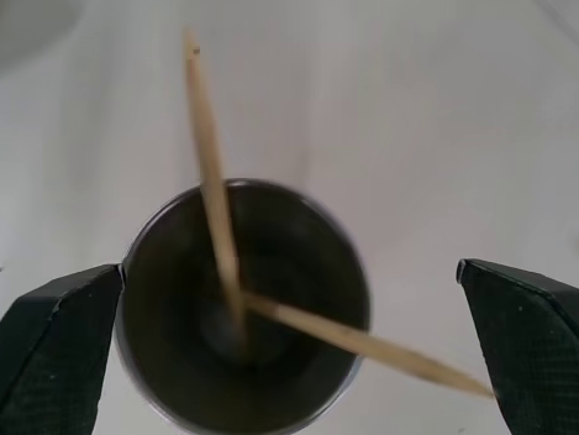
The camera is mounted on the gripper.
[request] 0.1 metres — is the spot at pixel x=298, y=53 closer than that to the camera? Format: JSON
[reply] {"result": false}
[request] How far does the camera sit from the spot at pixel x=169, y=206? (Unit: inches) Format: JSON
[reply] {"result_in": 5.3}
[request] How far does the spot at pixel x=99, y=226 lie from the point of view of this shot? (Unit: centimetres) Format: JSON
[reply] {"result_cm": 21.2}
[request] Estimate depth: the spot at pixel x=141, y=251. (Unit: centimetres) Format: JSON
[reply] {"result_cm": 12.7}
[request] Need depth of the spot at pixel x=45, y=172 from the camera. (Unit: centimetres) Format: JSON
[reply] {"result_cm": 21.7}
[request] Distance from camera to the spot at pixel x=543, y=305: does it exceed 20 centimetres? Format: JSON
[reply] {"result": false}
